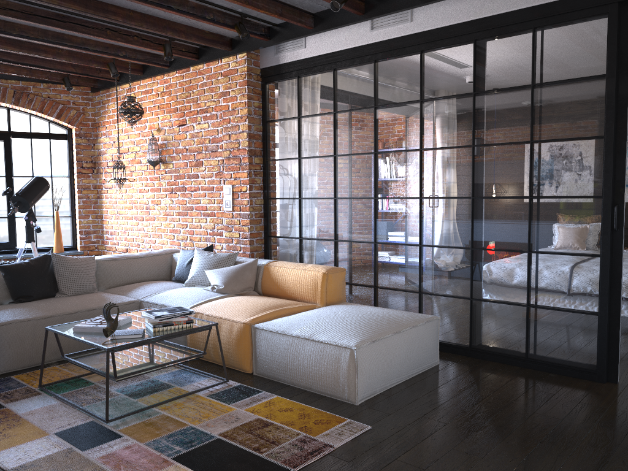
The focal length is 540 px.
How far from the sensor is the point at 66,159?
41083mm

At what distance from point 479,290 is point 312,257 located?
1632 mm

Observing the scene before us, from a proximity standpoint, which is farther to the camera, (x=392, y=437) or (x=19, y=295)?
(x=19, y=295)

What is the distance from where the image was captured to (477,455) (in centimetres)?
253

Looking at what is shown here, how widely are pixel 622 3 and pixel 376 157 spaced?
77.4 inches

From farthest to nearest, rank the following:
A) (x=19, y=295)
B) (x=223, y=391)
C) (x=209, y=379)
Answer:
(x=19, y=295), (x=209, y=379), (x=223, y=391)

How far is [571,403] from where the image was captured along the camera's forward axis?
3.15m

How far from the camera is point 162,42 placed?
5.21 metres

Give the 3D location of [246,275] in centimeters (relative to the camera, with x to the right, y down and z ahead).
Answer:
(-57, 31, 461)

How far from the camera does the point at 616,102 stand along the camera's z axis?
3.37m

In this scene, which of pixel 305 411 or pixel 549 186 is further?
pixel 549 186

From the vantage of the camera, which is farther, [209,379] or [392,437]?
[209,379]

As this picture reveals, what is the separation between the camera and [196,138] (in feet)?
18.8

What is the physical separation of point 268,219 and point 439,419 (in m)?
2.93

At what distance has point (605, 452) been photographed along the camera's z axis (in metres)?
2.55

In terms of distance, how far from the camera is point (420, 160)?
13.9 feet

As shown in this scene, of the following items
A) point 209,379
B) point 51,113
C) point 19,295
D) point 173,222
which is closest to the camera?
point 209,379

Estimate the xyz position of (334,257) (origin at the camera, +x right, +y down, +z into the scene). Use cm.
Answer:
(18, 16, 485)

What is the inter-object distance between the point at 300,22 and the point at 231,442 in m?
3.26

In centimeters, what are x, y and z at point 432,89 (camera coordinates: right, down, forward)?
(90, -114, 414)

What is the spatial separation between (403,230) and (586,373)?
165 cm

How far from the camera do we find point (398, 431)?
9.19ft

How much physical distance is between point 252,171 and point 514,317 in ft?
9.05
